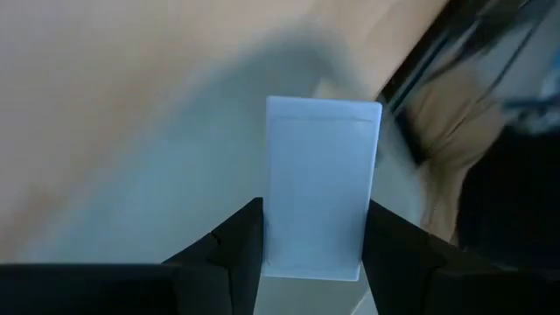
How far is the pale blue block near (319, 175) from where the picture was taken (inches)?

Close to 3.5 inches.

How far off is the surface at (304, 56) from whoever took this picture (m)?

Maybe 0.179 metres.

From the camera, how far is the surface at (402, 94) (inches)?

Around 9.4 inches.

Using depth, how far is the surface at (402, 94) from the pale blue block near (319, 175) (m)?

Around 0.186 metres.

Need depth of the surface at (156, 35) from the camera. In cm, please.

Looks like 13.3 centimetres.

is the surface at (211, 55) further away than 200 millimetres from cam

no

